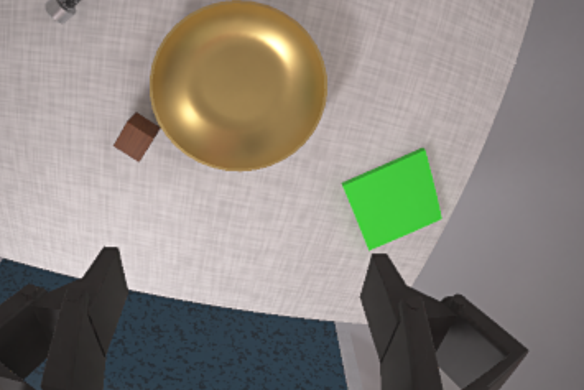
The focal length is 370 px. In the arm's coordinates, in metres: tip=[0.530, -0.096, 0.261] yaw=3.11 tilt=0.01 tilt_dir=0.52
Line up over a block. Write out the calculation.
Block: pixel (137, 137)
Going straight down, the gripper lands at: (251, 84)
Error right in the picture ≈ -0.113 m
Error up in the picture ≈ -0.047 m
Picture right, in the arm's axes = (cos(yaw), sin(yaw)) = (cos(3.11), sin(3.11)) = (-1.000, 0.032)
Picture up, in the arm's axes = (-sin(yaw), cos(yaw)) = (-0.032, -1.000)
Move = error right × picture right + error up × picture up = -0.113 × (-1.000, 0.032) + (-0.047) × (-0.032, -1.000) = (0.115, 0.043) m
Target = tip + move = (0.530, -0.096) + (0.115, 0.043) = (0.645, -0.053) m
Distance to move = √(0.115² + 0.043²) = 0.123 m
Lined up already (within 0.02 m)? 0.123 ≥ 0.02, so no
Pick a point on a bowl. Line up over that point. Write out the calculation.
Bowl: pixel (237, 86)
Going straight down, the gripper lands at: (251, 84)
Error right in the picture ≈ -0.014 m
Error up in the picture ≈ -0.001 m
Picture right, in the arm's axes = (cos(yaw), sin(yaw)) = (cos(3.11), sin(3.11)) = (-1.000, 0.032)
Picture up, in the arm's axes = (-sin(yaw), cos(yaw)) = (-0.032, -1.000)
Move = error right × picture right + error up × picture up = -0.014 × (-1.000, 0.032) + (-0.001) × (-0.032, -1.000) = (0.014, 0.001) m
Target = tip + move = (0.530, -0.096) + (0.014, 0.001) = (0.544, -0.095) m
Distance to move = √(0.014² + 0.001²) = 0.014 m
Lined up already (within 0.02 m)? 0.014 < 0.02, so yes
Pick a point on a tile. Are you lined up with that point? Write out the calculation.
Tile: pixel (393, 199)
Going straight down, the gripper lands at: (251, 84)
Error right in the picture ≈ 0.171 m
Error up in the picture ≈ -0.125 m
Picture right, in the arm's axes = (cos(yaw), sin(yaw)) = (cos(3.11), sin(3.11)) = (-1.000, 0.032)
Picture up, in the arm's axes = (-sin(yaw), cos(yaw)) = (-0.032, -1.000)
Move = error right × picture right + error up × picture up = 0.171 × (-1.000, 0.032) + (-0.125) × (-0.032, -1.000) = (-0.167, 0.130) m
Target = tip + move = (0.530, -0.096) + (-0.167, 0.130) = (0.363, 0.034) m
Distance to move = √((-0.167)² + 0.130²) = 0.212 m
Lined up (within 0.02 m)? 0.212 ≥ 0.02, so no
